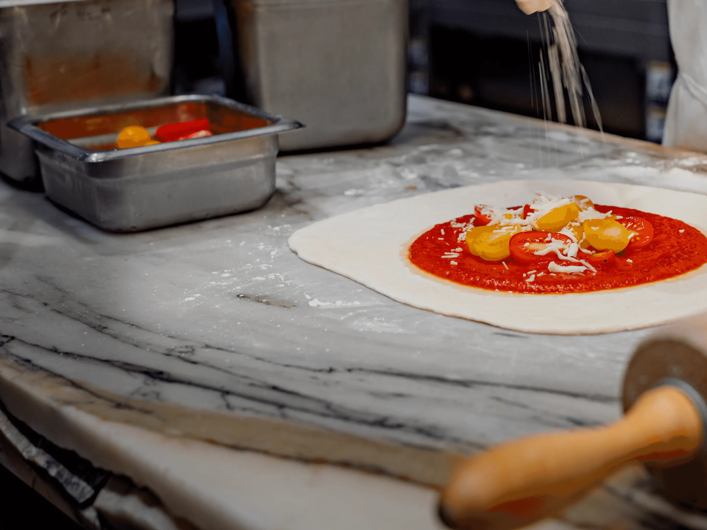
How far is the tomato sauce on dough @ [515, 274] from me, looking through this camera? No need to be exact. 0.83 m.
